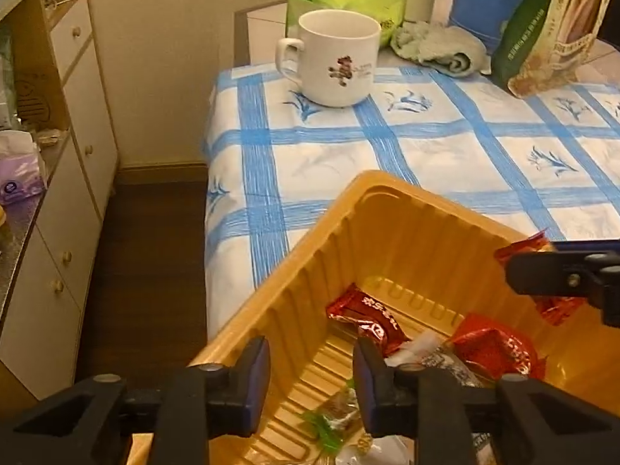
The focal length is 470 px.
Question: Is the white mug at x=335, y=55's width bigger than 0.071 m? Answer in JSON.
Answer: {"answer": true}

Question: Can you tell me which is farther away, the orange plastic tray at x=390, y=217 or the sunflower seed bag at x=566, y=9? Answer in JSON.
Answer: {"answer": "sunflower seed bag"}

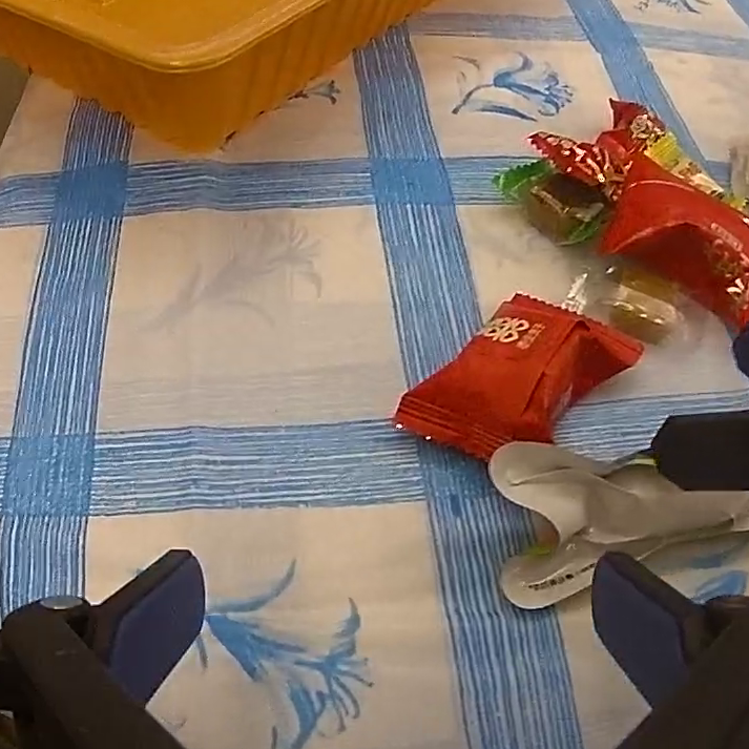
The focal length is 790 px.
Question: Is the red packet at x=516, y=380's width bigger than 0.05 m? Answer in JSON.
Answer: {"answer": false}

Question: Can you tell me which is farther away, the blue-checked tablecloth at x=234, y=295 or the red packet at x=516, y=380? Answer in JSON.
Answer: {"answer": "blue-checked tablecloth"}

